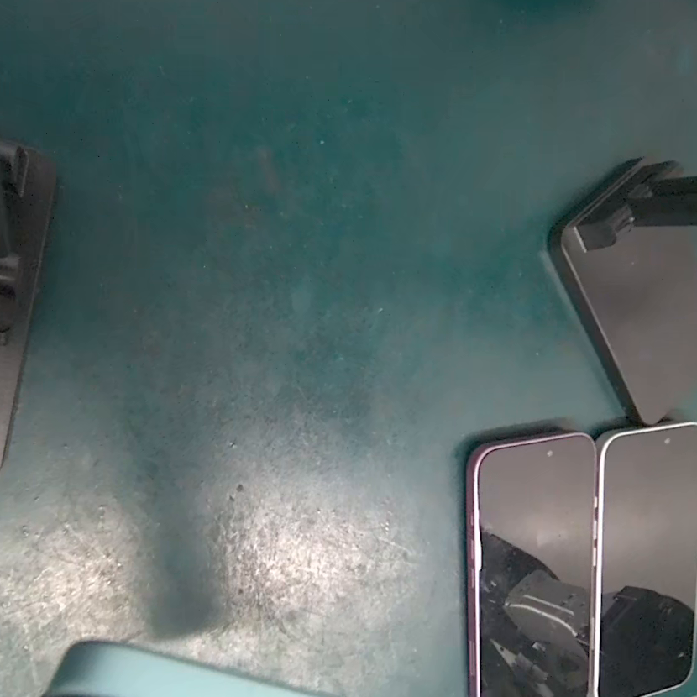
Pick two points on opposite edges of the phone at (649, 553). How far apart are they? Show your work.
Actual size ≈ 14.6 cm
Edge pixels: (645, 696), (653, 427)
Apparent size = √((653 − 645)² + (696 − 427)²) = 269 px
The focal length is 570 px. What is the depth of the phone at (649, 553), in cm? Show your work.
Distance = focal length × actual size ÷ apparent size = 570 × 14.6 ÷ 269 = 30.9 cm
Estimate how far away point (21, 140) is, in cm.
20.8
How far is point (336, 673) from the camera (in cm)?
27.3
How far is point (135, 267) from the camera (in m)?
0.224
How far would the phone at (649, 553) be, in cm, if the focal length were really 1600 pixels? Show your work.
Distance = focal length × actual size ÷ apparent size = 1600 × 14.6 ÷ 269 = 86.8 cm
